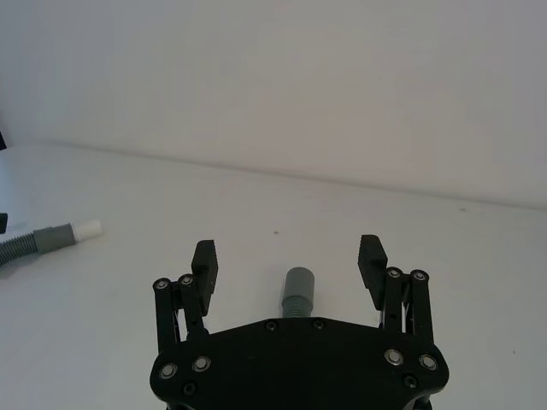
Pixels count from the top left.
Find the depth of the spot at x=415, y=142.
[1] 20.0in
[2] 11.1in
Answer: [1] 20.0in
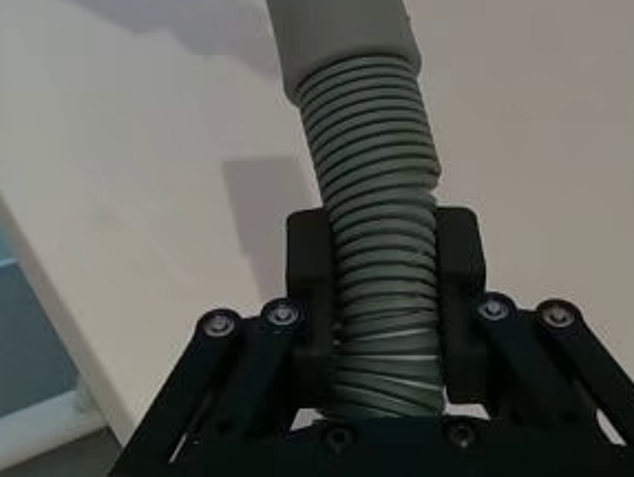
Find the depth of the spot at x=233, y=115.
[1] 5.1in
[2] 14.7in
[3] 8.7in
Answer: [2] 14.7in
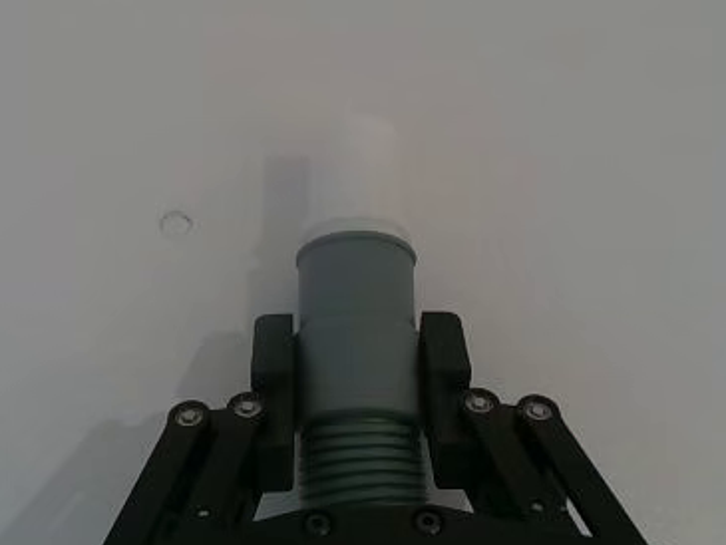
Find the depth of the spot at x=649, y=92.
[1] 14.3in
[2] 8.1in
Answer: [2] 8.1in
